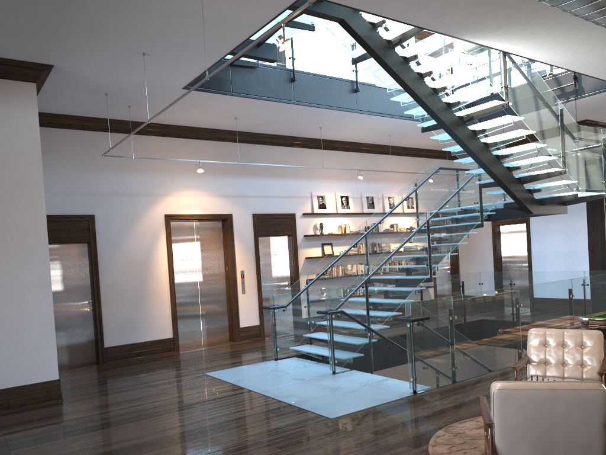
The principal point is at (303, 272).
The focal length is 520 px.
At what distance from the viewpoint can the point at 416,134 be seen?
1235 cm

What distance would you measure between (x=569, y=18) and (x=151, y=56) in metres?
5.19

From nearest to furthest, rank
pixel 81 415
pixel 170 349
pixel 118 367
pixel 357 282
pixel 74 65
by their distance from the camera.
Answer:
pixel 81 415, pixel 74 65, pixel 357 282, pixel 118 367, pixel 170 349

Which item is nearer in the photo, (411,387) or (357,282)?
(411,387)

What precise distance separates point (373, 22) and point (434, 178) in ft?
15.5

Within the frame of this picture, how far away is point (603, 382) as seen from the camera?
15.9 feet

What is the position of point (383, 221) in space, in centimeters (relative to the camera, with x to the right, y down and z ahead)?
(158, -99, 1029)

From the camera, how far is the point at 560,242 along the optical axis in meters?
12.7

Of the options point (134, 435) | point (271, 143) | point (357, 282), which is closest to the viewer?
point (134, 435)

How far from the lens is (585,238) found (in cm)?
1225

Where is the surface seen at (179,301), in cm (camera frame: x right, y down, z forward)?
(-251, 58, 1064)

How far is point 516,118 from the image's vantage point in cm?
771

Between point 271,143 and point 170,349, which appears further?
point 271,143

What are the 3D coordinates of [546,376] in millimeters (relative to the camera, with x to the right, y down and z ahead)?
(2375, 1014, 5119)

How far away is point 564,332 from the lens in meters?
5.10

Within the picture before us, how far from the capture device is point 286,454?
15.2 feet

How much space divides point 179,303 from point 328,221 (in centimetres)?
407

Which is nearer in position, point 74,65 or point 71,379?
point 74,65

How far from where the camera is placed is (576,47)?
734 cm

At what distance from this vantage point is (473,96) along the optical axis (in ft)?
24.8

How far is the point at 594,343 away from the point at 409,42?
26.4 feet

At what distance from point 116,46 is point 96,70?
3.00 feet

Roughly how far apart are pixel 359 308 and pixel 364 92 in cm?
461
